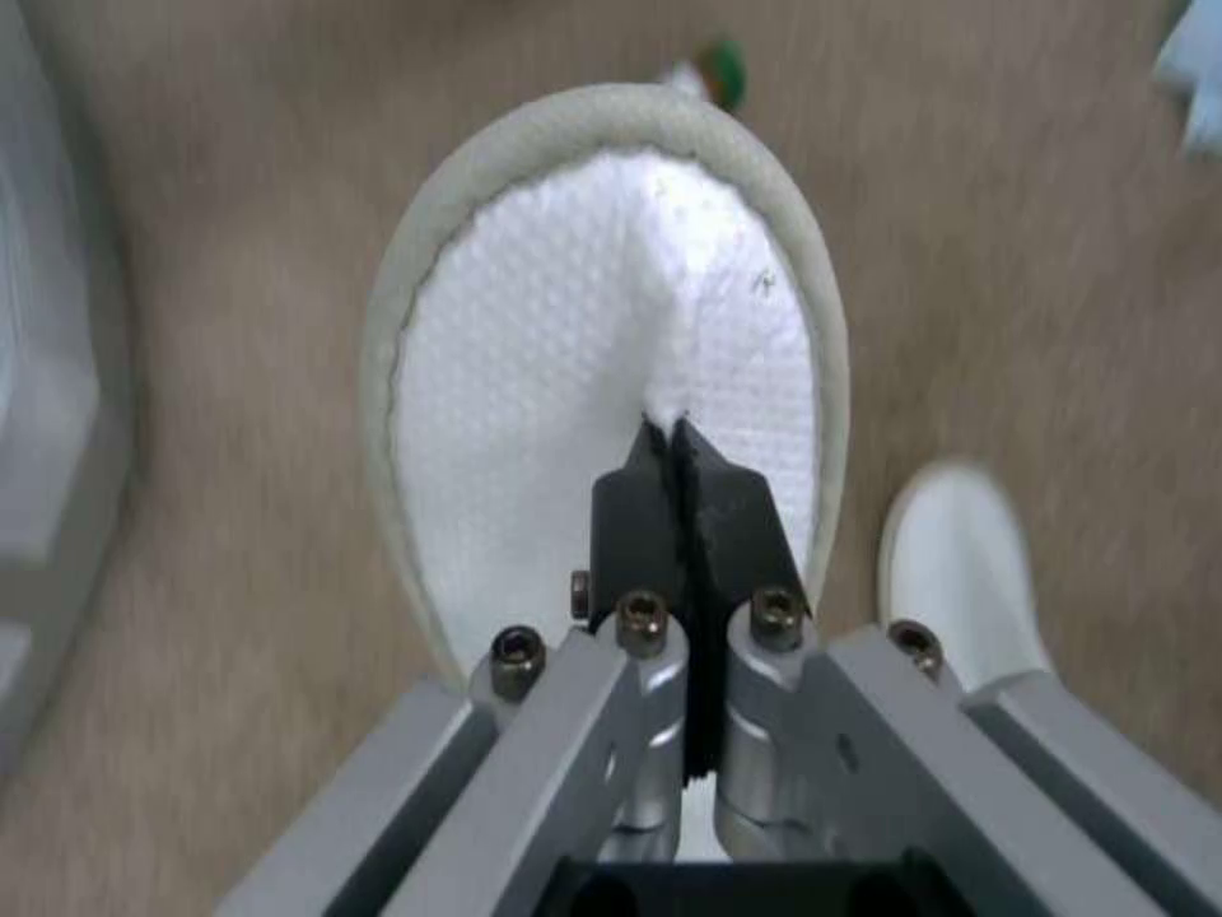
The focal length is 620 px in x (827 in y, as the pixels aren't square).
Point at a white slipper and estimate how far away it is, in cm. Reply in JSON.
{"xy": [952, 555], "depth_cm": 41.6}
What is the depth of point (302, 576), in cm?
42.8
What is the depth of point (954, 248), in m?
0.477
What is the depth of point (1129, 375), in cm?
47.1
